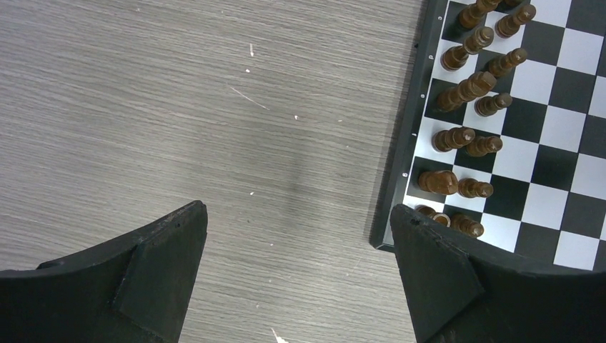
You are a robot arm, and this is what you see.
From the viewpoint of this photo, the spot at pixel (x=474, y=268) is 0.076 m away.
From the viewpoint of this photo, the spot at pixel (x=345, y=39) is 0.257 m away.
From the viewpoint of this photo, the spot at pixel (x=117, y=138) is 0.256 m away.
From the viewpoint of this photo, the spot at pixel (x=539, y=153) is 0.241 m away.
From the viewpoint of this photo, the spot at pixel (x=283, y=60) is 0.257 m away.
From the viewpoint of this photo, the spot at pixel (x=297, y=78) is 0.257 m away.
